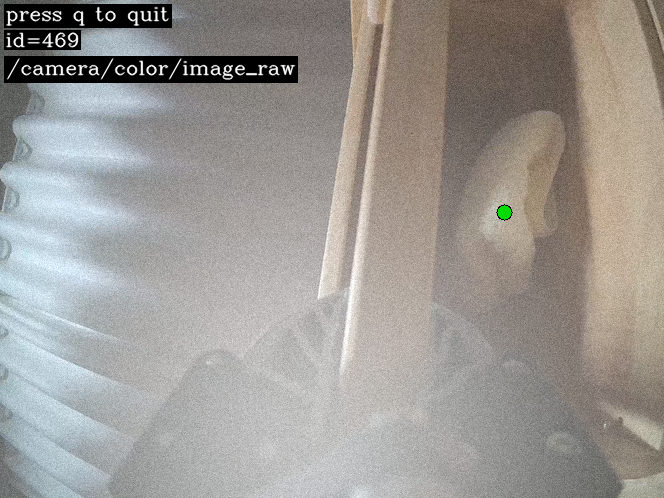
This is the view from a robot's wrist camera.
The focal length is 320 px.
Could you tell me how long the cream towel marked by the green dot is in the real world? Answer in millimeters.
About 210mm.
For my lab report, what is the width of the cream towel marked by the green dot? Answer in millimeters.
96mm
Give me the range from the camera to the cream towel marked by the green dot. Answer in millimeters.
Somewhere near 262mm.
